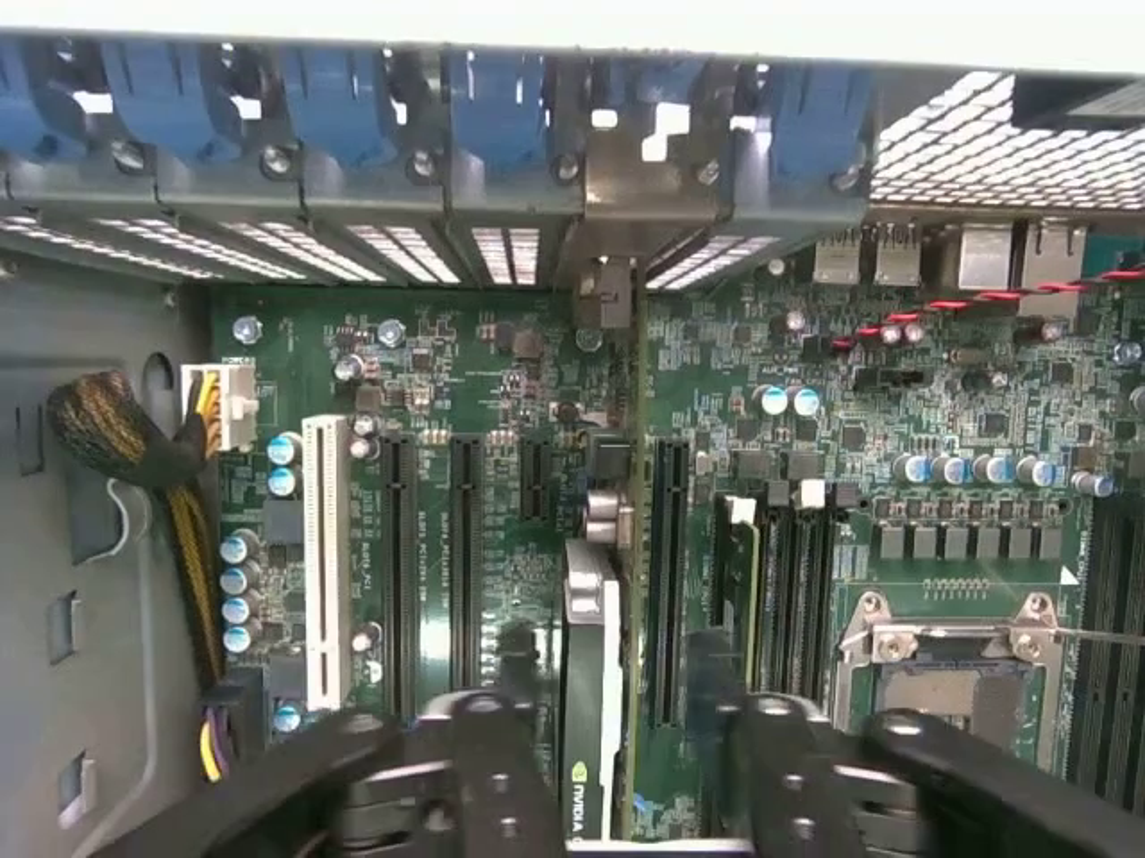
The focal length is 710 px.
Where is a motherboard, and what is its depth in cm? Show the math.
Position in the image: (829, 487)
Endpoints: (223, 573), (1088, 532)
Size in pixels = sqrt((1088 - 223)^2 + (573 - 532)^2) = 866 px
Actual size ≈ 27.1 cm
Depth = focal length * actual size / size in pixels = 710 * 27.1 / 866 = 22.2 cm
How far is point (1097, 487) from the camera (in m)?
0.22
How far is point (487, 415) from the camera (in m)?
0.21
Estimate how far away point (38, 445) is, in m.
0.14
